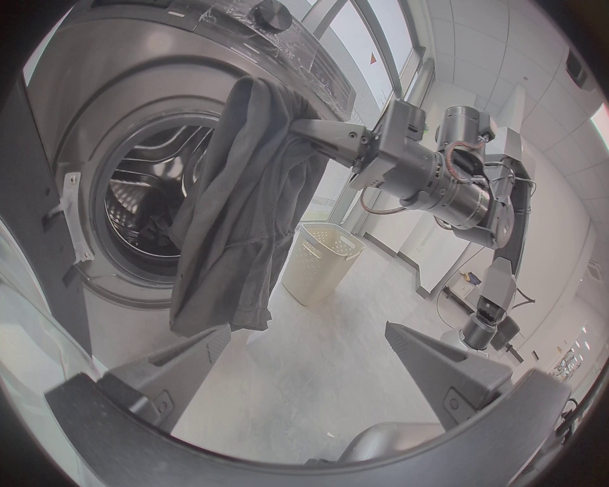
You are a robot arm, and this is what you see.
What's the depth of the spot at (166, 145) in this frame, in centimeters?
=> 32.0 centimeters
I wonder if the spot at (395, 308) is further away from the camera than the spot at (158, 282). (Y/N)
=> Y
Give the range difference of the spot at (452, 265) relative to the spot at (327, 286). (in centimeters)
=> 49.0 centimeters
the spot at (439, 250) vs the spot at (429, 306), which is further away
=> The spot at (439, 250)
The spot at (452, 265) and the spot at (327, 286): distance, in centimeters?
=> 148.6 centimeters
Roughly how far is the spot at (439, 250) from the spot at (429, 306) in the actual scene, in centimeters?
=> 76.3 centimeters
